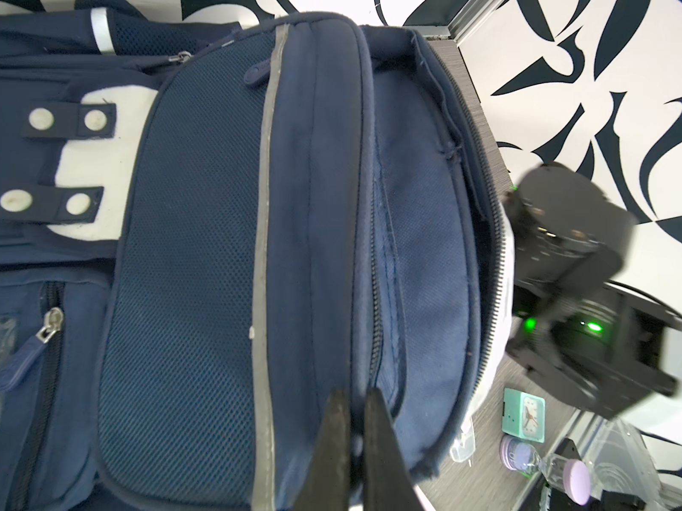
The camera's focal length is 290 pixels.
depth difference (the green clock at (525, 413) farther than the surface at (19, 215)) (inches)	9
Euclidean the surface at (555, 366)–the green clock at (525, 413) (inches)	13
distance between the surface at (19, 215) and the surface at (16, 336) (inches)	3
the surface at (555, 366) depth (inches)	7
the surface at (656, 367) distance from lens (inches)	6
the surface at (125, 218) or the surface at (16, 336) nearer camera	surface at (125, 218)
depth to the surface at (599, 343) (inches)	7
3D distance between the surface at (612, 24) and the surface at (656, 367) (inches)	21
